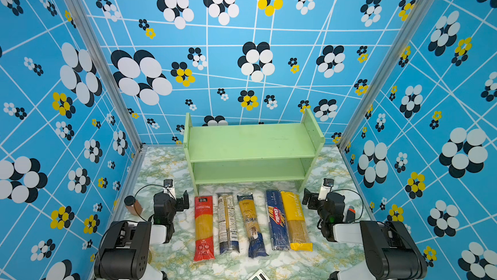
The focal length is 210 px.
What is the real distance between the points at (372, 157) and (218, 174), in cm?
73.7
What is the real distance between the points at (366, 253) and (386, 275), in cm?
5.6
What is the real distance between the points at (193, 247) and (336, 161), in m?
0.86
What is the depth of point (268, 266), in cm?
82.1
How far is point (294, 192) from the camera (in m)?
1.01
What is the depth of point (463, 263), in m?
0.62
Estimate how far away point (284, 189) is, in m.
1.03
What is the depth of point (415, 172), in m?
0.78
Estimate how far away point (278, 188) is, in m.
1.05
